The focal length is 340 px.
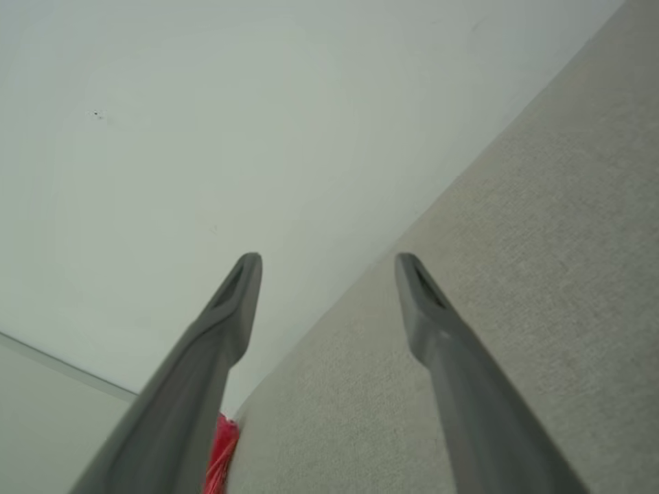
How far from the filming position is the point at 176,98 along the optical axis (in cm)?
55.7

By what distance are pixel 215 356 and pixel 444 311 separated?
56 mm

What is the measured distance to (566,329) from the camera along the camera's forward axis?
0.633ft

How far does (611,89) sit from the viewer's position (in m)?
0.265

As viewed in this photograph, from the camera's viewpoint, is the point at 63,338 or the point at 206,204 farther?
the point at 63,338

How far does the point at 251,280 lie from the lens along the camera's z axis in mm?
95

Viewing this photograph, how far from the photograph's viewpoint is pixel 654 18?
0.268 meters

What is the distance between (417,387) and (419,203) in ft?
1.367

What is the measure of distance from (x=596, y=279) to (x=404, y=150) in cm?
42.4

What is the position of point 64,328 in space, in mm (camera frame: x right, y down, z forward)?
(-739, 229, 906)

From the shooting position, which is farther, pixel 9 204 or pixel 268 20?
pixel 9 204

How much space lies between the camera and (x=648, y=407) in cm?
14.5

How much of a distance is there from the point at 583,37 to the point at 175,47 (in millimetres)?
611

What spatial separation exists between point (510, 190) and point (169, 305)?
0.789m

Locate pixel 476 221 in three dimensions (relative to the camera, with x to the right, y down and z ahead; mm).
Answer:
(141, -24, 320)

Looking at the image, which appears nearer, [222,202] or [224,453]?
[224,453]

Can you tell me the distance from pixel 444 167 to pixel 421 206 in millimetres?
80

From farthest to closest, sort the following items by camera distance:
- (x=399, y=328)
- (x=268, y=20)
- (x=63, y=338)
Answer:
1. (x=63, y=338)
2. (x=268, y=20)
3. (x=399, y=328)

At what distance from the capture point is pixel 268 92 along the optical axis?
54.0 centimetres

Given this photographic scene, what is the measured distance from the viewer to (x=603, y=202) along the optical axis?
0.214 metres

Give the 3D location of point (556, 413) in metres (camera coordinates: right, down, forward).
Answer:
(0.121, 0.089, 0.176)

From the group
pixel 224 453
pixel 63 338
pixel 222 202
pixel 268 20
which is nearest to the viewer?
pixel 268 20

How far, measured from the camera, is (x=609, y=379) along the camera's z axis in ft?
0.534
